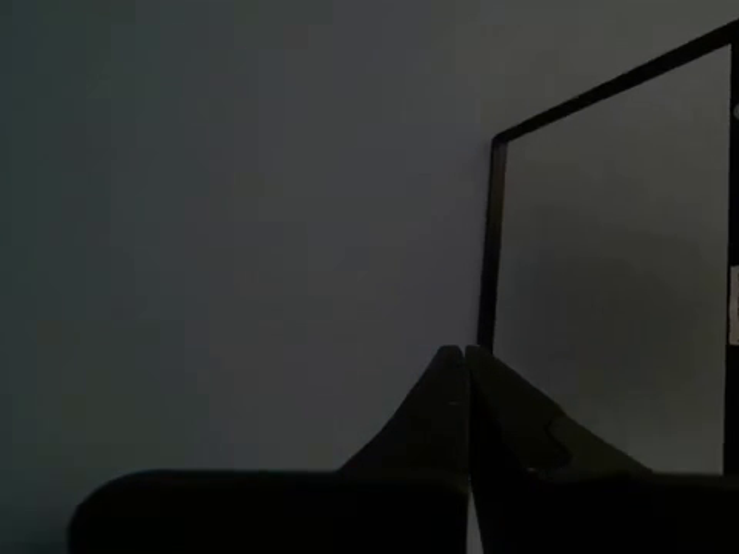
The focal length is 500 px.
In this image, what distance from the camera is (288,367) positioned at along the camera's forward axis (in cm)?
23.3

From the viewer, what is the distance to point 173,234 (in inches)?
8.53

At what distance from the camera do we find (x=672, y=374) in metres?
0.35

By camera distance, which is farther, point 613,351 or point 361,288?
point 613,351

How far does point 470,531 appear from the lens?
0.875 ft

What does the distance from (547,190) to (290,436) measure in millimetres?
210

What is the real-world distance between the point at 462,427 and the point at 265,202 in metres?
0.18

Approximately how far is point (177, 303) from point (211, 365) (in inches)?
1.16

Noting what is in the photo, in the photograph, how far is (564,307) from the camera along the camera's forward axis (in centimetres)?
30.7

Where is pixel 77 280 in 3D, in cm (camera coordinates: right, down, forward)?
(-11.2, 0.2, 20.1)

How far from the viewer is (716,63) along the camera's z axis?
0.18 m

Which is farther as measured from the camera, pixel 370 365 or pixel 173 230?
pixel 370 365

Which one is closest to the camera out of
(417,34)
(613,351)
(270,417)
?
(270,417)

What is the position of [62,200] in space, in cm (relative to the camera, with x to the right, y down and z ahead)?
(-11.8, -2.9, 20.1)

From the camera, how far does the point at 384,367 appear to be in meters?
0.25

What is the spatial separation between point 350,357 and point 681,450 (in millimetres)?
271

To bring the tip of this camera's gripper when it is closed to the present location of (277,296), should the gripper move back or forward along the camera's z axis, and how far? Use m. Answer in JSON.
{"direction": "forward", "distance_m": 0.125}

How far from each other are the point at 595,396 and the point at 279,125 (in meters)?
0.25

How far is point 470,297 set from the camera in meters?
0.28

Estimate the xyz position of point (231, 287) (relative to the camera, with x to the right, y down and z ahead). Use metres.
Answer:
(-0.060, 0.004, 0.225)

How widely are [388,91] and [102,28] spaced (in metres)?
0.13

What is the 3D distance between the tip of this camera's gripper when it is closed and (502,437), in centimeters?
4.1

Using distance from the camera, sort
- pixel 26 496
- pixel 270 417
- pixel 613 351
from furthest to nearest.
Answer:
1. pixel 613 351
2. pixel 270 417
3. pixel 26 496

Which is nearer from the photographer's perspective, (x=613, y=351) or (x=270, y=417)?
(x=270, y=417)

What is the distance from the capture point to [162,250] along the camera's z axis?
21.5 centimetres

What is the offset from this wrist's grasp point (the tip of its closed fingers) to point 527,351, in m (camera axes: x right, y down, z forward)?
(0.075, 0.026, 0.184)

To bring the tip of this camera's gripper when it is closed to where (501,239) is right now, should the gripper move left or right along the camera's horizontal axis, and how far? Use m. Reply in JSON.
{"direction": "right", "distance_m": 0.058}
